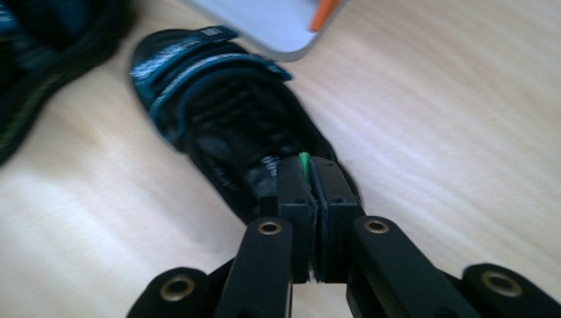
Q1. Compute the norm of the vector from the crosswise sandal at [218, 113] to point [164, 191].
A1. 8.3 cm

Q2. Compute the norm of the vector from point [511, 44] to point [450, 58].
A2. 5.4 cm

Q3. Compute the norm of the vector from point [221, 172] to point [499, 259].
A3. 19.5 cm

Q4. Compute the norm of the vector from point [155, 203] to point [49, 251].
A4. 7.5 cm

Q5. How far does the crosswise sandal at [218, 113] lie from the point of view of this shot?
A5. 15.6 cm

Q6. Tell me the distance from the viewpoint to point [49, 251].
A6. 19.2 cm

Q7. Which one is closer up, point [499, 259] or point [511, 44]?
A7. point [499, 259]

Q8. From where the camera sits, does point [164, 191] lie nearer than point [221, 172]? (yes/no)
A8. no

